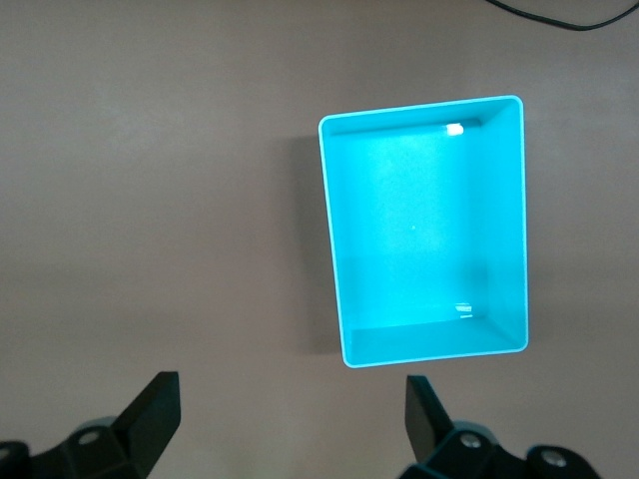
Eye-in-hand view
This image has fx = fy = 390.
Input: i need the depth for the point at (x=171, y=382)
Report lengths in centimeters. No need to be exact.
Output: 14cm
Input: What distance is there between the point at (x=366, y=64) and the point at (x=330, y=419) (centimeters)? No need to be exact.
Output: 55cm
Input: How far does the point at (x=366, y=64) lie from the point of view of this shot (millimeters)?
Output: 537mm
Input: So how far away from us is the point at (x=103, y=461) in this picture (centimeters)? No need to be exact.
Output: 10cm
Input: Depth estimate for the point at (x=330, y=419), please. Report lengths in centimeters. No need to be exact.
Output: 62cm
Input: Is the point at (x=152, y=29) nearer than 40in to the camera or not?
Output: yep
